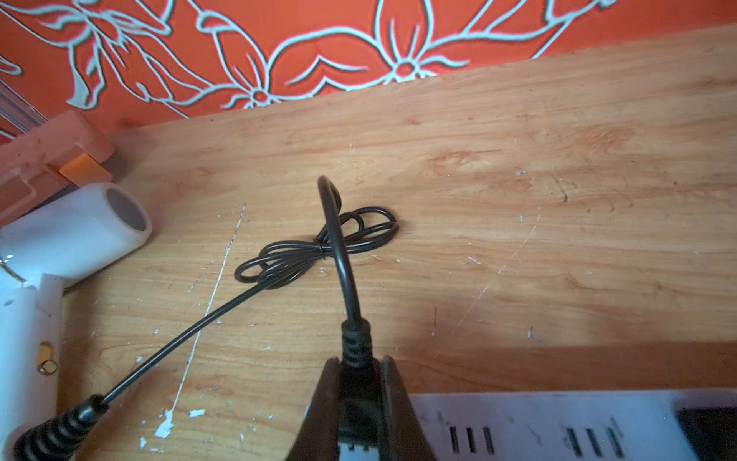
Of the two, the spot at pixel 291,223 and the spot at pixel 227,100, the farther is the spot at pixel 227,100.
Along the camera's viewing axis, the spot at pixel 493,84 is 29 centimeters out.
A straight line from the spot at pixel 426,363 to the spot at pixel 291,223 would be 15 centimeters long.
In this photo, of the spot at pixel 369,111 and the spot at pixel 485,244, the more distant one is the spot at pixel 369,111.
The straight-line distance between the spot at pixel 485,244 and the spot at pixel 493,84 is 20 centimeters.
